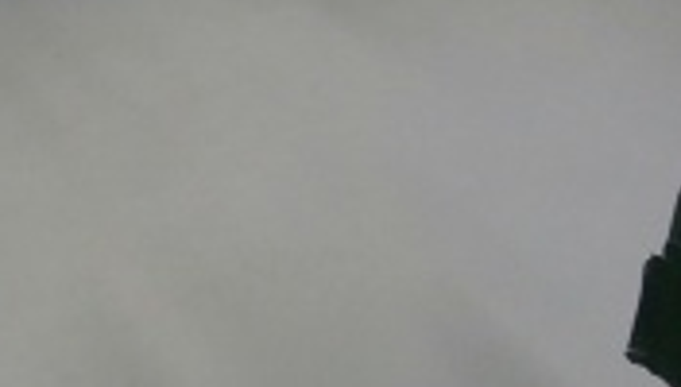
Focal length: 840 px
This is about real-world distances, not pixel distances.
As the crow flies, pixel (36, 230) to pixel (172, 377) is 2.5 in.
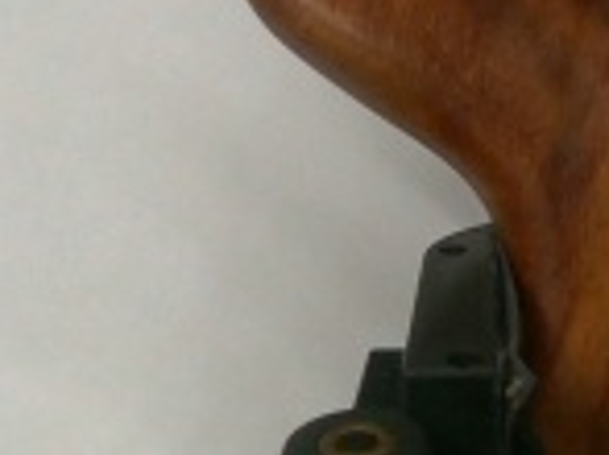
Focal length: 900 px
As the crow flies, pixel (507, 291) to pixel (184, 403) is 4.5 in.
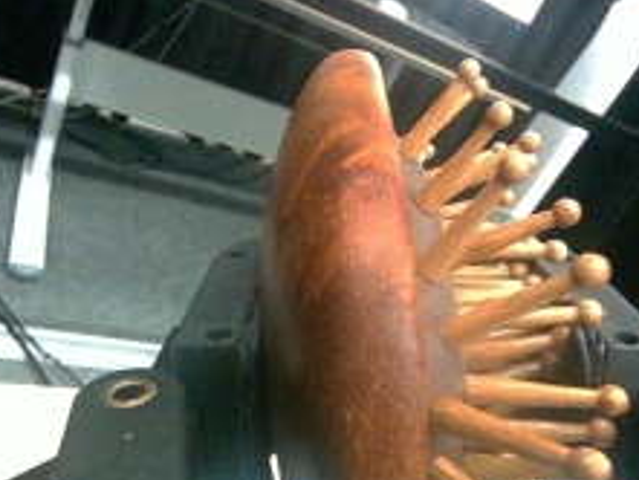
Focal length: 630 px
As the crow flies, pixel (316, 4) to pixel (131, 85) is 29.0 in.
